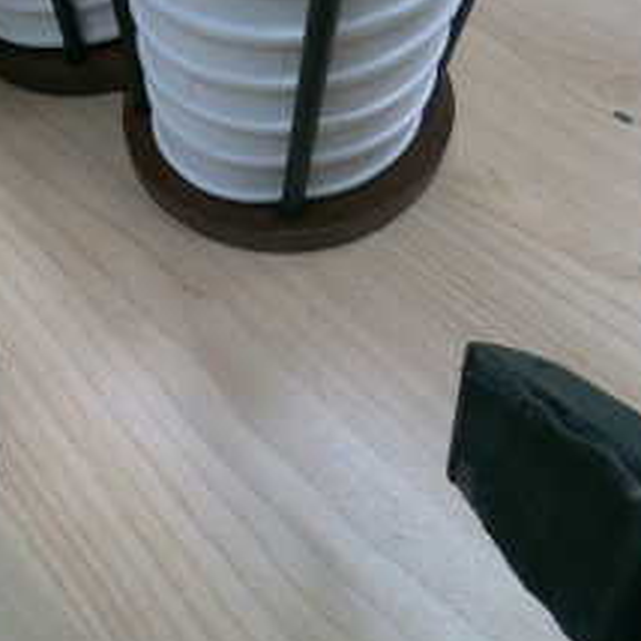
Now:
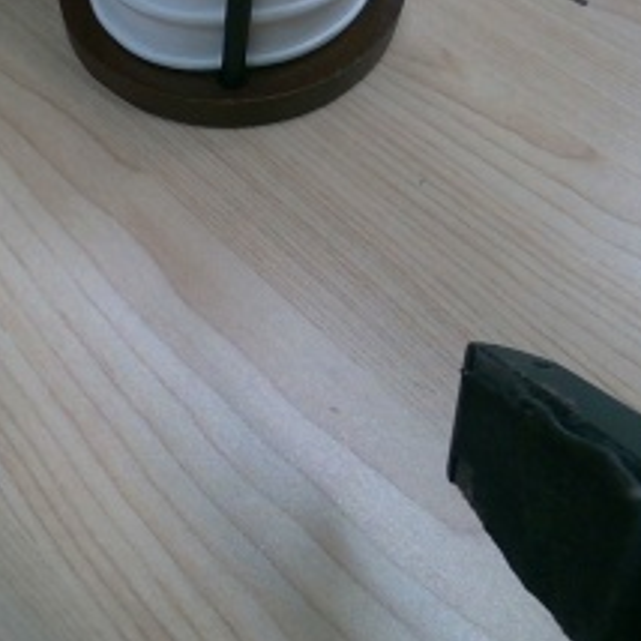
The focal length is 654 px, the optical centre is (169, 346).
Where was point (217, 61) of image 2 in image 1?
[277, 195]
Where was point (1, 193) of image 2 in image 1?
[74, 319]
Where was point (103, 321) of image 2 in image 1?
[174, 448]
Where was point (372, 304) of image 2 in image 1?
[433, 430]
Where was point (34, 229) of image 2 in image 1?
[106, 355]
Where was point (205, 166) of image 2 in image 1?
[266, 291]
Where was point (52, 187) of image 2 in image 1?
[122, 313]
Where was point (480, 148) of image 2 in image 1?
[533, 270]
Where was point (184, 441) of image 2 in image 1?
[255, 569]
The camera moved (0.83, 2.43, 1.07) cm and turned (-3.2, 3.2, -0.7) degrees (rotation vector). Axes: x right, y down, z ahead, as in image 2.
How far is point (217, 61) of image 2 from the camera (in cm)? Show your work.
In image 1: (277, 195)
Lens distortion: small
Without the rotation = (277, 195) rotated by (3.2, -3.2, 0.7) degrees = (243, 158)
Shift in y = 158 − 61 = 97 px
Pixels from centre = 158 − 346 = -188 px
Depth = (focal length × move down − pixels from centre × move ahead) ÷ shift = (654 × 2.43 − (-188) × 1.07) ÷ 97 = (1589.22 − (-201.16)) ÷ 97 = 1790.38 ÷ 97 = 18.5 cm
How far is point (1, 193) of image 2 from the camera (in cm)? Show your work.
In image 1: (74, 319)
Lens distortion: small
Without the rotation = (74, 319) rotated by (3.2, -3.2, 0.7) degrees = (36, 280)
Shift in y = 280 − 193 = 87 px
Pixels from centre = 280 − 346 = -66 px
Depth = (focal length × move down − pixels from centre × move ahead) ÷ shift = (654 × 2.43 − (-66) × 1.07) ÷ 87 = (1589.22 − (-70.62)) ÷ 87 = 1659.84 ÷ 87 = 19.1 cm
